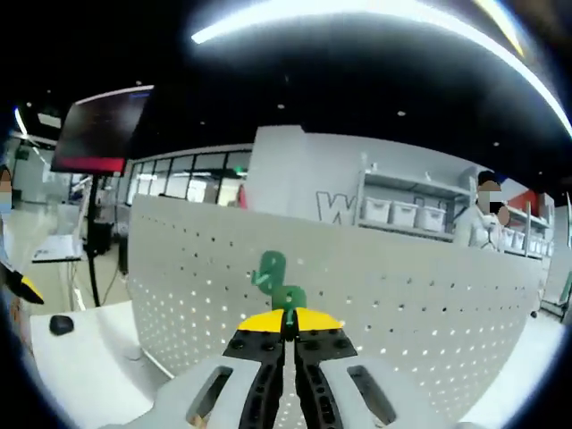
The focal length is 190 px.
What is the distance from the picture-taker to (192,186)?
13.463 ft

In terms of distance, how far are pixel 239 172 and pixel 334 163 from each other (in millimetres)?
1984

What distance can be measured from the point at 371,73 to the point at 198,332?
2.30 m

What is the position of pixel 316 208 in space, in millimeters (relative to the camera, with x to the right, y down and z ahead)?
(397, -183, 2738)

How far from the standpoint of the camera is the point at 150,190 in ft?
14.20

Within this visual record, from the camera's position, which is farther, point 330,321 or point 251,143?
point 251,143

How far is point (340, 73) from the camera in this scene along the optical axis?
1.54m

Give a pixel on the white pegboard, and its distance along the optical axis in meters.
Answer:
[402,304], 0.139 meters

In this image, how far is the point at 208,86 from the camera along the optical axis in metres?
1.96

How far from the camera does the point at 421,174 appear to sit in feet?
7.34

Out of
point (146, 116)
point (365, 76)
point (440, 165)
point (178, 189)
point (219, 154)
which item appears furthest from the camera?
point (178, 189)

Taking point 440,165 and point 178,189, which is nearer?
point 440,165

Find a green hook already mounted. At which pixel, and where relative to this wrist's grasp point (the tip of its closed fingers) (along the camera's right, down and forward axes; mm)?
(267, 268), offset (-32, -10, 51)

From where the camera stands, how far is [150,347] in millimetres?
258

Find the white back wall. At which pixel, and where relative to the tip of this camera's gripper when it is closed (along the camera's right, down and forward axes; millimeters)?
[295,170], offset (76, -813, 2618)

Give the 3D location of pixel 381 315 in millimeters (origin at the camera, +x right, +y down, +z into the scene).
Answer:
(84, 87, 144)

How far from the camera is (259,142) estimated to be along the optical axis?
2.88 m

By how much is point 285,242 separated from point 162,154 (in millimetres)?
5887

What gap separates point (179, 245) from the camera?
0.723ft

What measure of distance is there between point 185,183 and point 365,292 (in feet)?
16.13
